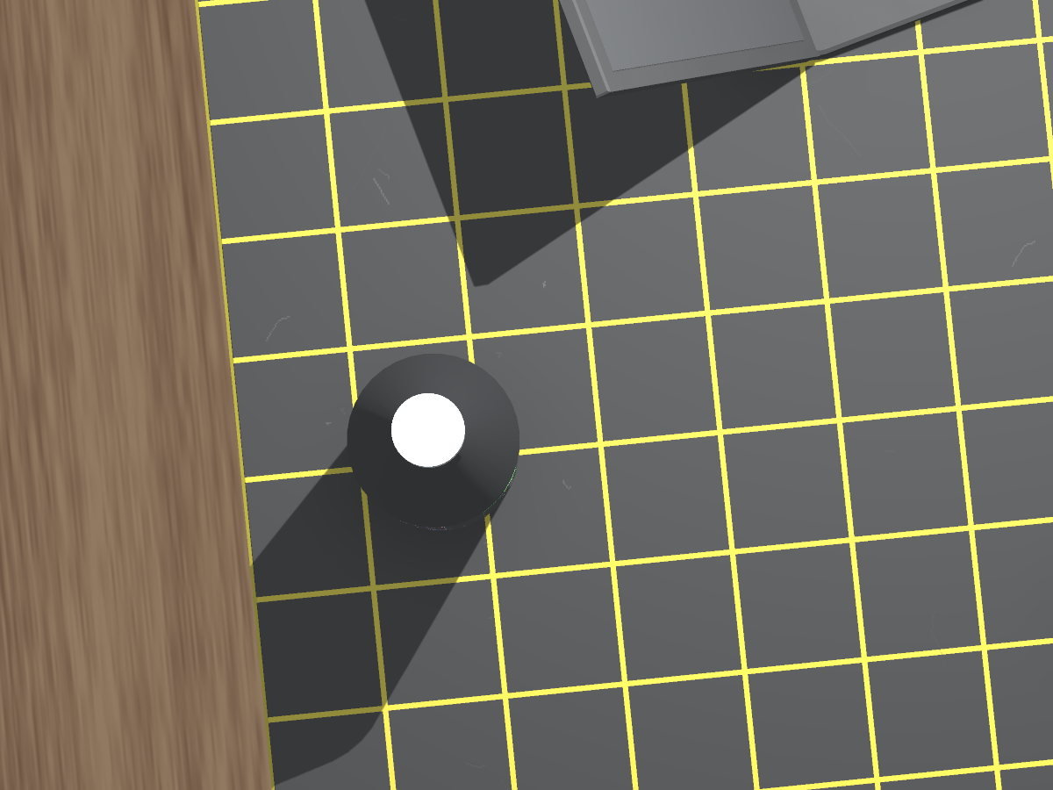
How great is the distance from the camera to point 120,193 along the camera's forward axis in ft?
8.823

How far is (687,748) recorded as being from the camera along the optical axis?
1.832 metres

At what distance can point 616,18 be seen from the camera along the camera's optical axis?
5.508ft

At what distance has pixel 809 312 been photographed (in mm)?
1842

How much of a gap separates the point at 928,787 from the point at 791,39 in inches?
14.51

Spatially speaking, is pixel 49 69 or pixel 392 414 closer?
pixel 392 414

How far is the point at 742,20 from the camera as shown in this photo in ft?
5.842

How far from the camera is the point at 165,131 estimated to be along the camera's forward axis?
269.2cm

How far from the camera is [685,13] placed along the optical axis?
1.735 meters

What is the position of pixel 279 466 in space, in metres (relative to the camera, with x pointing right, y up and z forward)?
(-0.120, -0.035, 1.837)

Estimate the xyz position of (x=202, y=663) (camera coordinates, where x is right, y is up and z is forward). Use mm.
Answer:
(-230, -190, 2674)

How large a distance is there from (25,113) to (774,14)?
1.002 meters

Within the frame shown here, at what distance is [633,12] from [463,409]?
8.36 inches

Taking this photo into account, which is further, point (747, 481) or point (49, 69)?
point (49, 69)

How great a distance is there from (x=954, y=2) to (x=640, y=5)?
8.25 inches

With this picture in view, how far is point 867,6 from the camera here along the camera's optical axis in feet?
6.028

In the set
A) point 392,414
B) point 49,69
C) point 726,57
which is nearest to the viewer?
point 392,414
